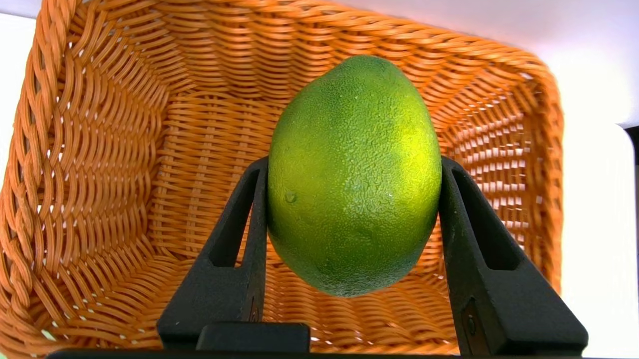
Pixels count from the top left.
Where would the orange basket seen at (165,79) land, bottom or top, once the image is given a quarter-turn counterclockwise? bottom
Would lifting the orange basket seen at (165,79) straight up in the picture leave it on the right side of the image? no
